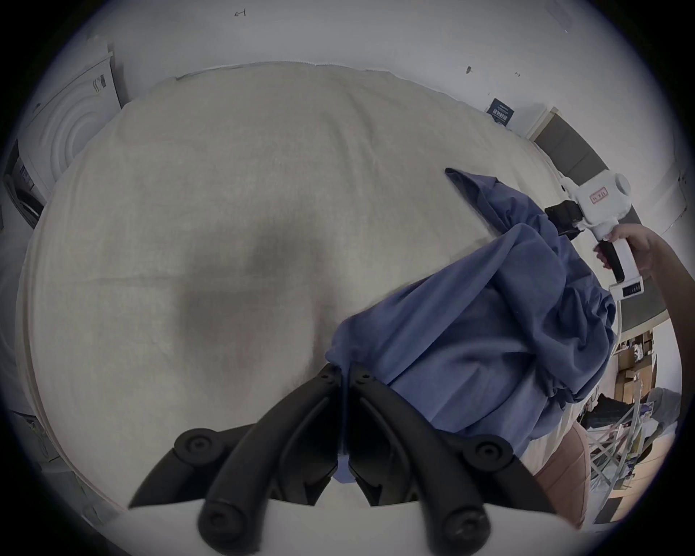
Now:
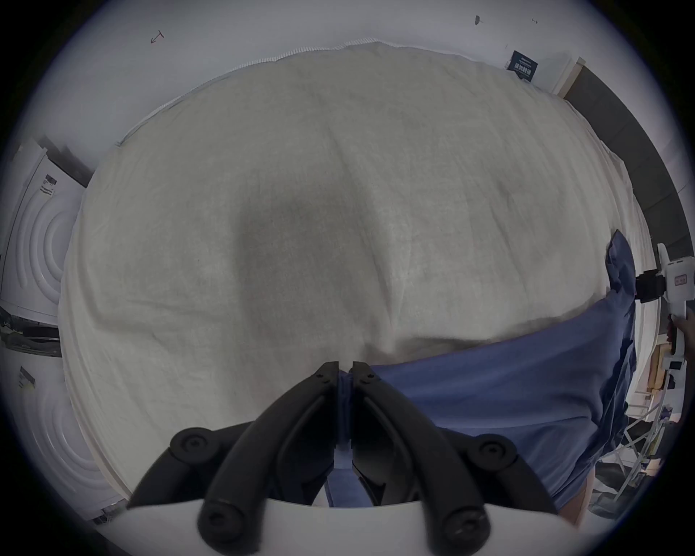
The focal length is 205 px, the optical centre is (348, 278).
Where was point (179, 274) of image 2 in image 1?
[244, 112]
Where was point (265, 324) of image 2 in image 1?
[300, 127]
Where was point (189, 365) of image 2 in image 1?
[230, 139]
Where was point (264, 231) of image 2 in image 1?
[308, 107]
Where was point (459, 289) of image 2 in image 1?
[409, 144]
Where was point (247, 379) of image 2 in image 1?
[276, 142]
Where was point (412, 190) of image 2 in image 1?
[388, 116]
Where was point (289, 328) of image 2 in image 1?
[314, 129]
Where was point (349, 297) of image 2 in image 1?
[349, 128]
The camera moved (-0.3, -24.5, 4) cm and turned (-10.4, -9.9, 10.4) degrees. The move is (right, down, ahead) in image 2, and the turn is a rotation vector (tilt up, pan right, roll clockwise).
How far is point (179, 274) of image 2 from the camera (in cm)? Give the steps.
Same point in image 1: (244, 112)
Lens distortion: too large to triangulate
Depth ≈ 14.9 cm
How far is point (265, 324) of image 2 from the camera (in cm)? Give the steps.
Same point in image 1: (300, 127)
Lens distortion: too large to triangulate
Depth ≈ 13.9 cm
